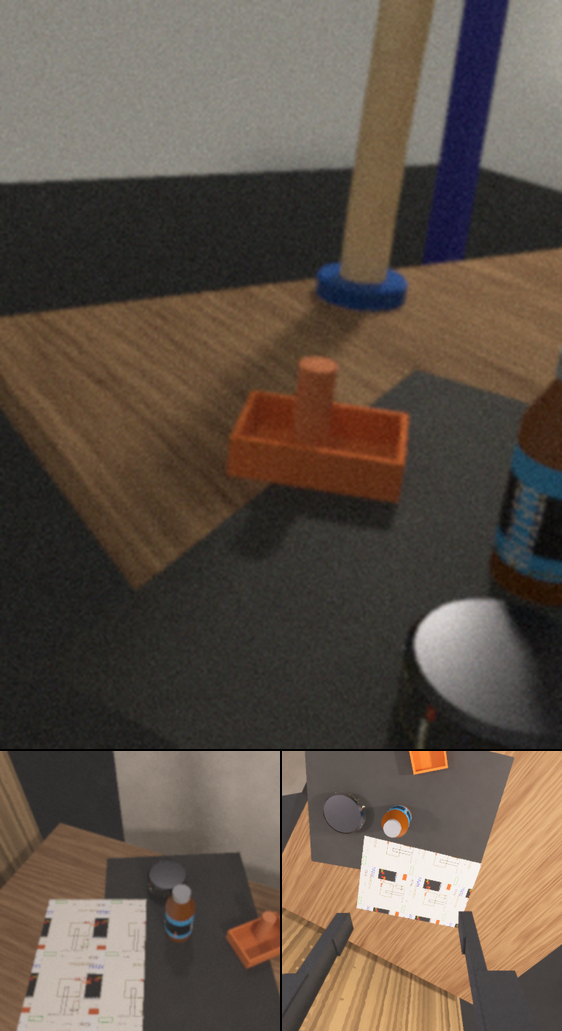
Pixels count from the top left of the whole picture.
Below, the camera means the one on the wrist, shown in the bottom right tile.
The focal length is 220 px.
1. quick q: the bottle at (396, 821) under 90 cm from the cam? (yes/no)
yes
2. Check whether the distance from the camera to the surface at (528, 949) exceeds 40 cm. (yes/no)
yes
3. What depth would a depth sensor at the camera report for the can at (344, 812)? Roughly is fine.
That's 49 cm.
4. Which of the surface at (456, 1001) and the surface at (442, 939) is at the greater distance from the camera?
The surface at (456, 1001) is further away.
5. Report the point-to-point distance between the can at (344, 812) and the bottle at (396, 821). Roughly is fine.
It comes to 15 cm.
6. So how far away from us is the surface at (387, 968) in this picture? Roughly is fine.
Somewhere near 86 cm.
